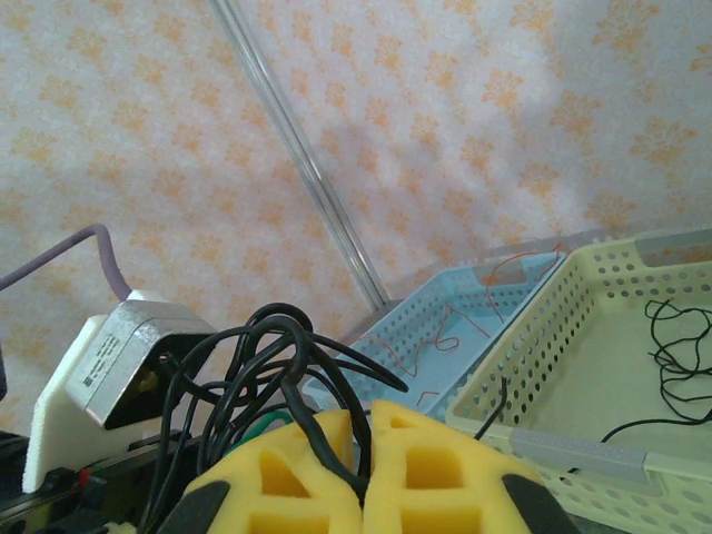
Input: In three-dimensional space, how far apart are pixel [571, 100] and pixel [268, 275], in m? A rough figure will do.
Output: roughly 0.56 m
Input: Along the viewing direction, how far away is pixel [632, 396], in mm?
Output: 368 mm, roughly.
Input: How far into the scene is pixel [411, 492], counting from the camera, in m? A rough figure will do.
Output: Somewhere near 0.06 m.
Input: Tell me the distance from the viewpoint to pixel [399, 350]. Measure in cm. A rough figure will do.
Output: Around 60 cm.
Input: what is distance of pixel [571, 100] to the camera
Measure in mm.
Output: I'd say 492 mm.
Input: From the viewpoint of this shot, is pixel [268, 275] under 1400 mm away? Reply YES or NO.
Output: YES.
